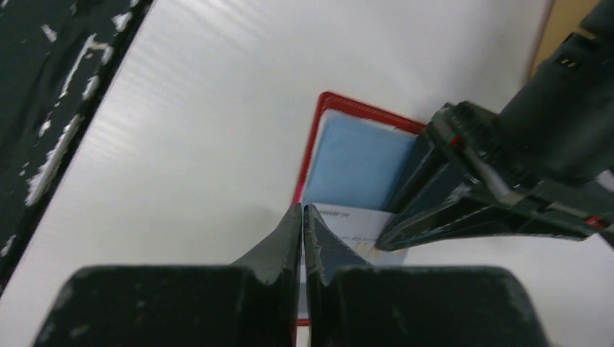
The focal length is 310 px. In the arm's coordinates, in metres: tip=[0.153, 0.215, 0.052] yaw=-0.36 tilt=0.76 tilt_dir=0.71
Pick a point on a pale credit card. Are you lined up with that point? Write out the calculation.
Pale credit card: at (347, 220)
Spot straight below the gripper: (271, 185)
Error right in the picture ≈ 0.047 m
Error up in the picture ≈ -0.025 m
Picture right, in the arm's axes = (cos(yaw), sin(yaw)) = (cos(-0.36), sin(-0.36)) = (0.936, -0.352)
Picture up, in the arm's axes = (-sin(yaw), cos(yaw)) = (0.352, 0.936)
Move = error right × picture right + error up × picture up = 0.047 × (0.936, -0.352) + (-0.025) × (0.352, 0.936) = (0.035, -0.040) m
New position = tip + move = (0.153, 0.215) + (0.035, -0.040) = (0.188, 0.175) m
Length of the move = √(0.035² + (-0.040)²) = 0.053 m
Lined up (within 0.02 m)? 0.053 ≥ 0.02, so no
